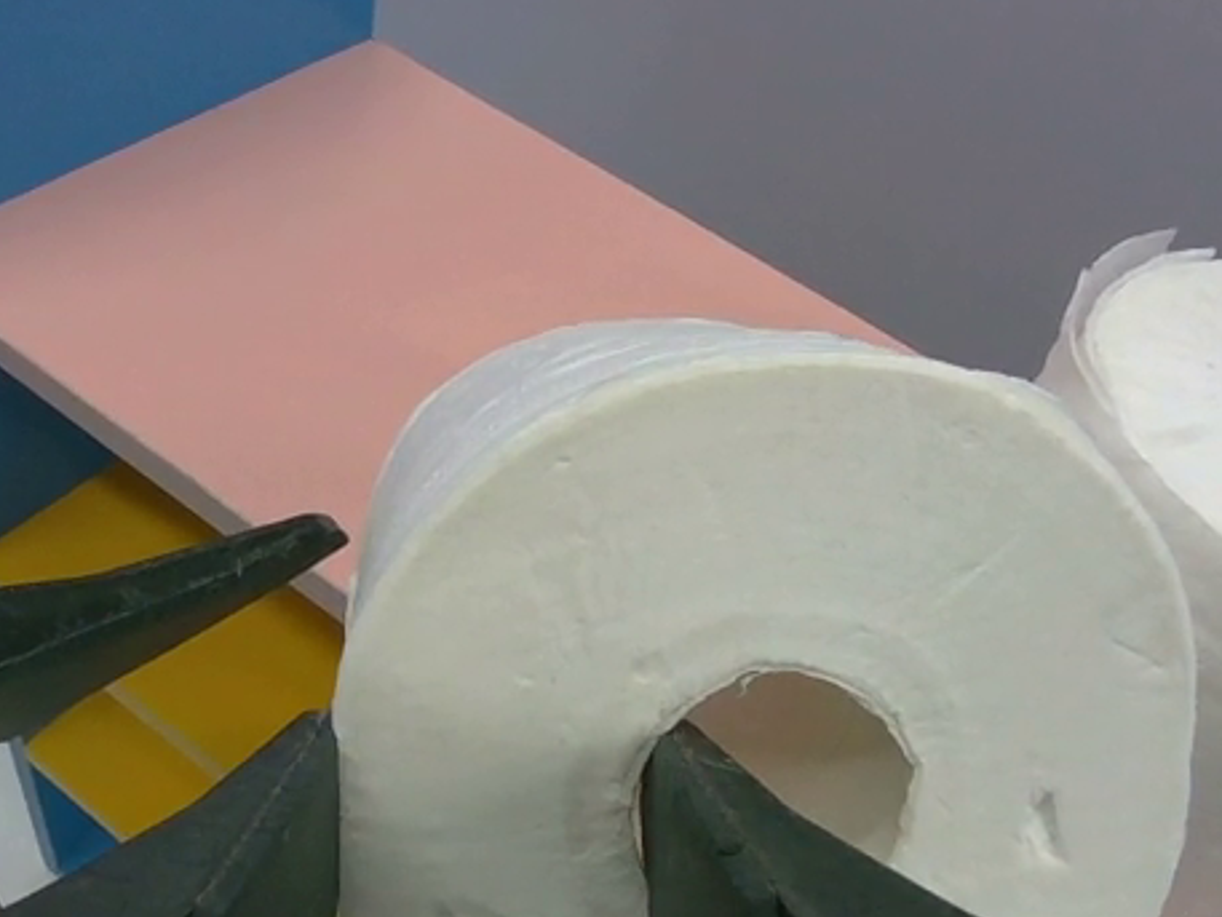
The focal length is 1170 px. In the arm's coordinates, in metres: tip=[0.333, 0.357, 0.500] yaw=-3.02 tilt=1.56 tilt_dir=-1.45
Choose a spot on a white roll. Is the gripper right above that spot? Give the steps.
White roll: pixel (699, 503)
Spot straight below the gripper: (488, 731)
Gap right in the picture ≈ 0.017 m
Gap up in the picture ≈ 0.007 m
Picture right, in the arm's axes = (cos(yaw), sin(yaw)) = (cos(-3.02), sin(-3.02)) = (-0.993, -0.121)
Picture up, in the arm's axes = (-sin(yaw), cos(yaw)) = (0.121, -0.993)
Move = gap right × picture right + gap up × picture up = 0.017 × (-0.993, -0.121) + 0.007 × (0.121, -0.993) = (-0.016, -0.009) m
New position = tip + move = (0.333, 0.357) + (-0.016, -0.009) = (0.317, 0.348) m
Distance to move = √((-0.016)² + (-0.009)²) = 0.018 m
Lined up (within 0.02 m)? 0.018 < 0.02, so yes
